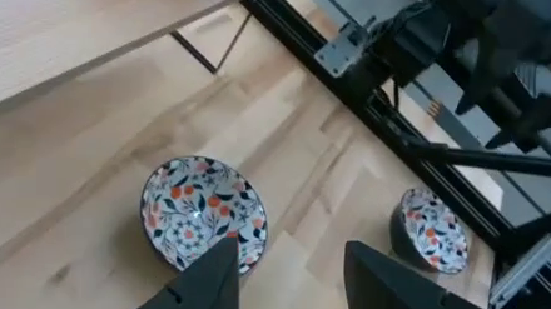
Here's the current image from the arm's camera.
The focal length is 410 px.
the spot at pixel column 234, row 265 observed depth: 3.4 in
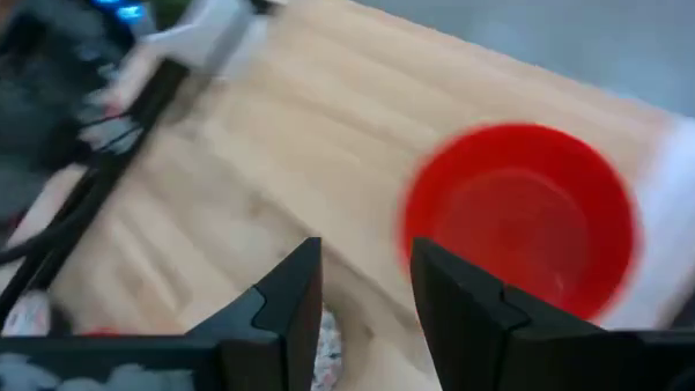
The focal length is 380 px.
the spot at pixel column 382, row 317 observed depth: 16.4 in
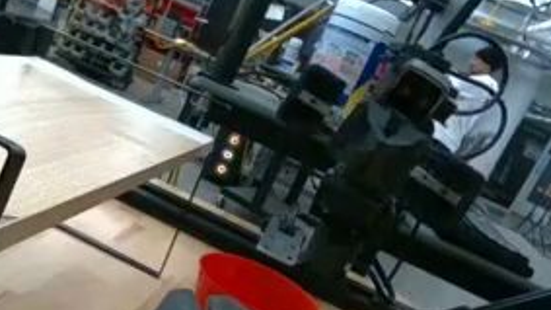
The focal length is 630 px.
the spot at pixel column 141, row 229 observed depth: 28.6 in
